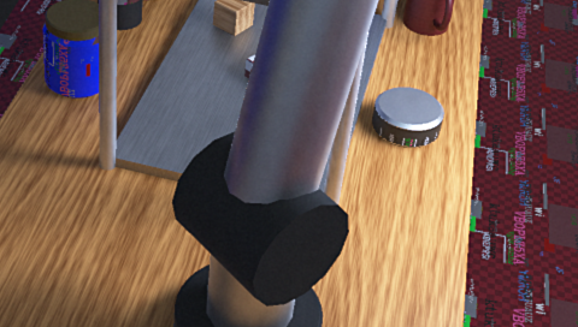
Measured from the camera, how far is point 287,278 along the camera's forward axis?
97.0 centimetres

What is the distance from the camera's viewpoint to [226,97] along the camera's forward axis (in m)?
1.365

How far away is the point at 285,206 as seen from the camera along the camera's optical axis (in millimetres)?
934

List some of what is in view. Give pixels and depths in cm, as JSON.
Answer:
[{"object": "block", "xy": [233, 15], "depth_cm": 145.3}, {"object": "jar", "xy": [72, 48], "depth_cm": 130.1}, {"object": "can", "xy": [407, 117], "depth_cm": 133.6}]

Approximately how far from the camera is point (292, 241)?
0.941 meters

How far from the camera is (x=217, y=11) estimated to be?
1468mm

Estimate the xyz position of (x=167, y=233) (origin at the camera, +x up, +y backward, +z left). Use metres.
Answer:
(-0.075, -1.190, 0.130)

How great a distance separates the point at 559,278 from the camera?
2.525 metres

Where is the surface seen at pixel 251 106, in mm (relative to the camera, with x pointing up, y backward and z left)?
(47, -912, 31)

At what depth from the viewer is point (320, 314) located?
3.542 feet

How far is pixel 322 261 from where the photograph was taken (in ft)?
3.260
